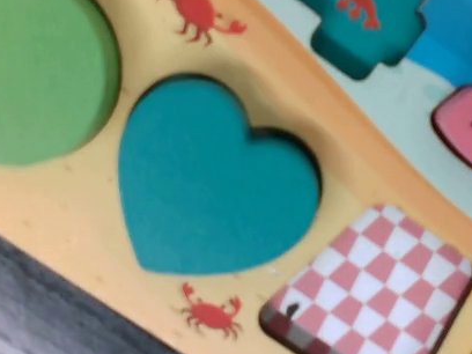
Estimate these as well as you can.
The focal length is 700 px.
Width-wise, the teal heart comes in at 35 millimeters.
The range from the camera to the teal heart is 120 millimeters.
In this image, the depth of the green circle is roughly 116 millimeters.
